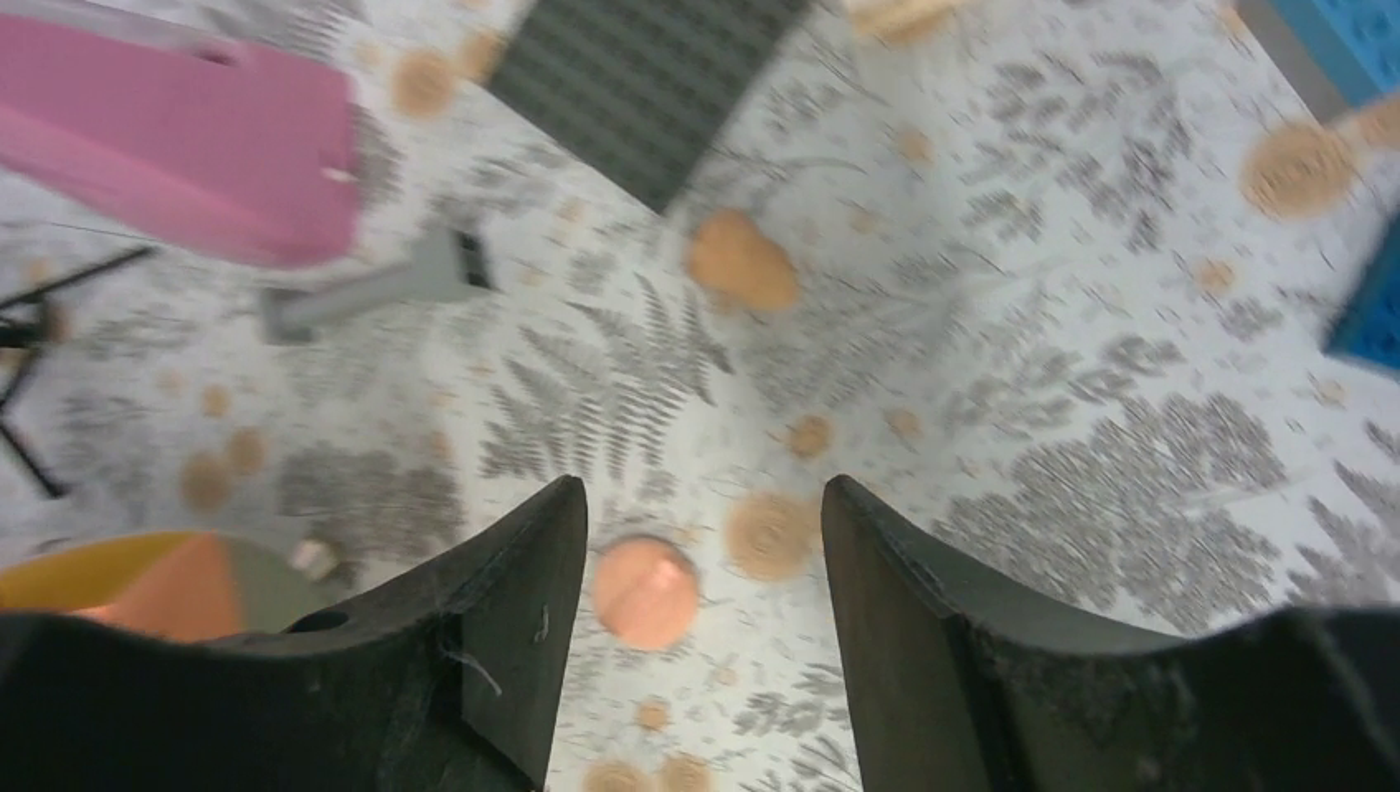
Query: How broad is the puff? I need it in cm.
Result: 5.5 cm, roughly.
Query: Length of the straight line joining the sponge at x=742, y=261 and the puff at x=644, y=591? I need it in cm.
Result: Roughly 17.3 cm in a straight line.
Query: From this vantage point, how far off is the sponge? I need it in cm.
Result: Approximately 32.5 cm.
